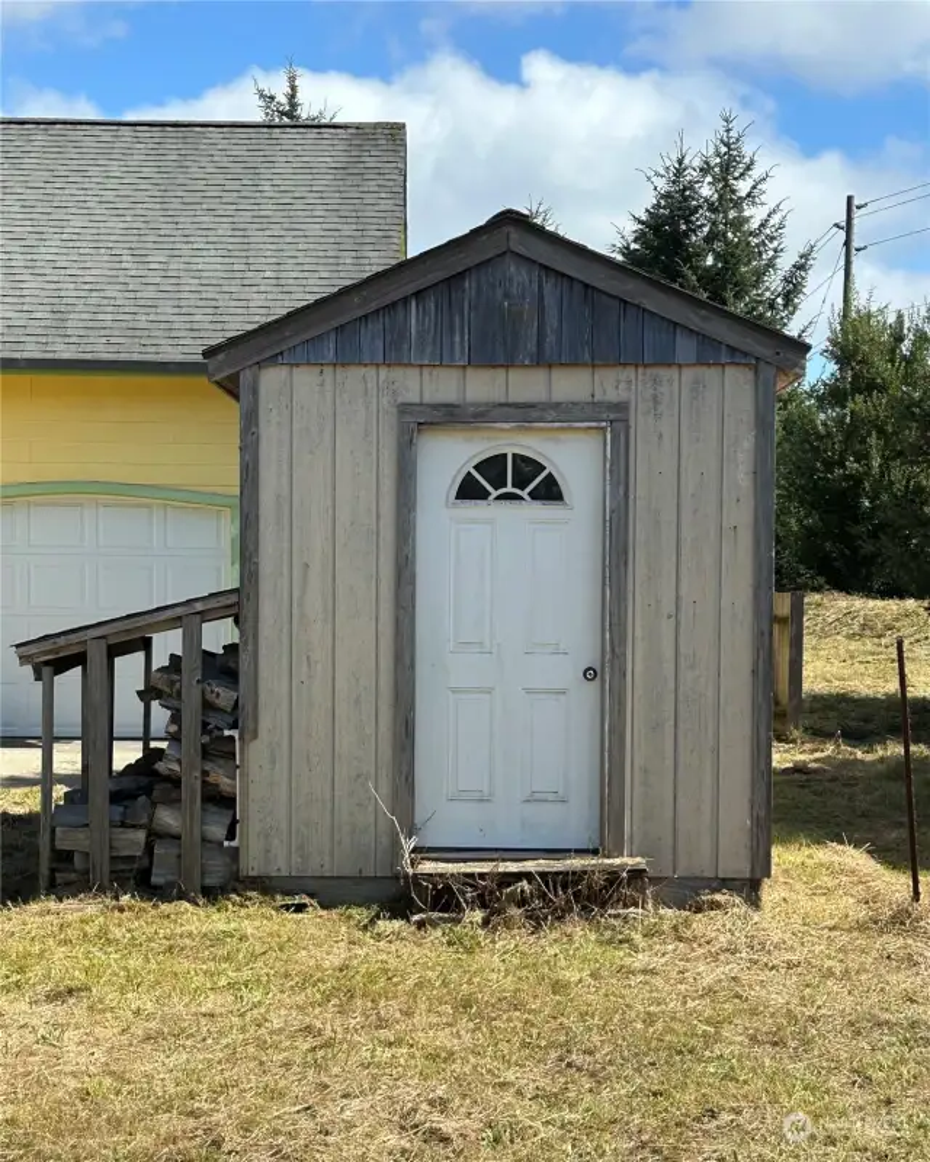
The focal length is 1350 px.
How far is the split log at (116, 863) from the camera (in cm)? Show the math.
Endpoints: (73, 862), (149, 864)
Actual span ≈ 38.1 cm
Span in pixels = √((149 − 73)² + (864 − 862)²) = 76 px
Depth = focal length × actual span / span in pixels = 1350 × 38.1 / 76 = 676.8 cm
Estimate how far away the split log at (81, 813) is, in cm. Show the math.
Endpoints: (53, 816), (124, 813)
Actual span ≈ 35.9 cm
Span in pixels = √((124 − 53)² + (816 − 813)²) = 71 px
Depth = focal length × actual span / span in pixels = 1350 × 35.9 / 71 = 682.6 cm
